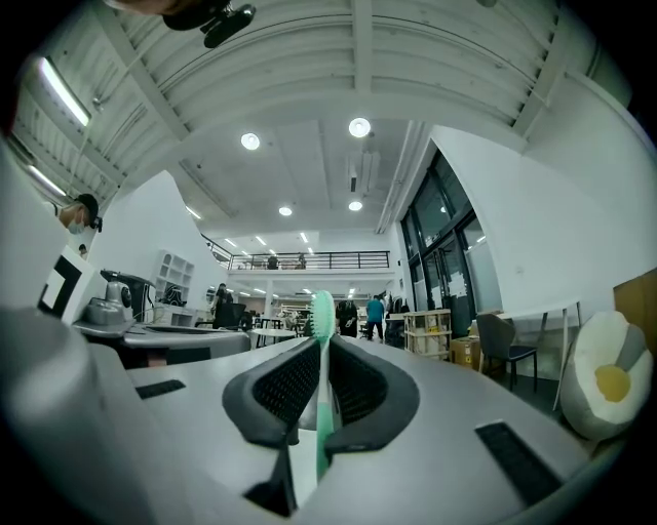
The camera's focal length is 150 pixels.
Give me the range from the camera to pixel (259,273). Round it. Approx. 6.4 m.
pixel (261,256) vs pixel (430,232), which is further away Pixel (261,256).
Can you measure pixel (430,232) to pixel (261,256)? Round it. Approx. 6.7 m.
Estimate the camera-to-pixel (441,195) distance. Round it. Approx. 3.0 m.
